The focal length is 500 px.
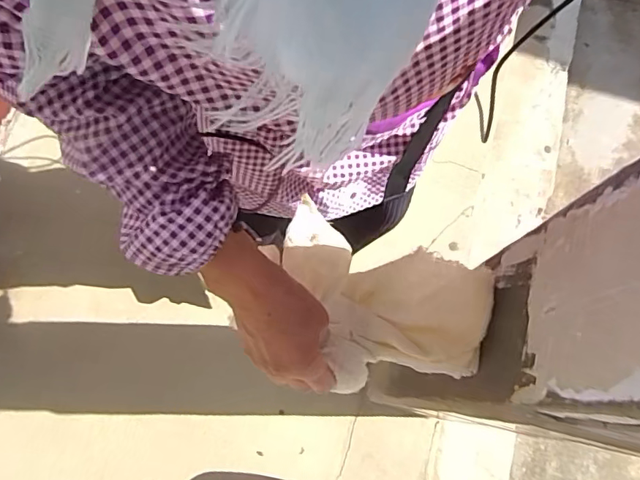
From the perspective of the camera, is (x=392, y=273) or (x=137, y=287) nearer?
(x=392, y=273)

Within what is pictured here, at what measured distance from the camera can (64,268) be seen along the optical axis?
47.52 inches

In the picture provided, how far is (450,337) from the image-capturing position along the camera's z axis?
0.492m

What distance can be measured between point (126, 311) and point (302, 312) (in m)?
0.900

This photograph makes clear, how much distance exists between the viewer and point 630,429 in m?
0.314

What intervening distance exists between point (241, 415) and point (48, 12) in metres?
1.121

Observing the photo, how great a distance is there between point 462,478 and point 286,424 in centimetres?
49.3

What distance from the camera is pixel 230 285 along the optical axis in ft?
1.321

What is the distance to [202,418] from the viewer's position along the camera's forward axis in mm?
1172

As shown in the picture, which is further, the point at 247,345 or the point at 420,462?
the point at 420,462

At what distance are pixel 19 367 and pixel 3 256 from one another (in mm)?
273

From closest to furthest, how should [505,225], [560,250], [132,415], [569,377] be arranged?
[569,377] → [560,250] → [132,415] → [505,225]

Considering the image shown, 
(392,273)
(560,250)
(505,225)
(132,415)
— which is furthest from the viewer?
(505,225)

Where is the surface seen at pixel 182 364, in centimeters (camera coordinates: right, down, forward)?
(-34.6, 31.3, 124.4)

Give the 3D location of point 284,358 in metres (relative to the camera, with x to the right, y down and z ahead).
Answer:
(-0.029, 0.097, 0.408)

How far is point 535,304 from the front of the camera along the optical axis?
0.426m

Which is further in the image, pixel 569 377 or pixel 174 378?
pixel 174 378

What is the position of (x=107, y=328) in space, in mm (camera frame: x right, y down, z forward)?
(-533, 223, 1236)

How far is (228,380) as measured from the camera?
1.225 metres

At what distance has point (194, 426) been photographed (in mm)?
1163

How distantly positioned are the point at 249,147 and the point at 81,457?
0.928 meters

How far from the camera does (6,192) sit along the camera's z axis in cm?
122.7

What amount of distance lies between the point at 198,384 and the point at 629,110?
162.7 cm
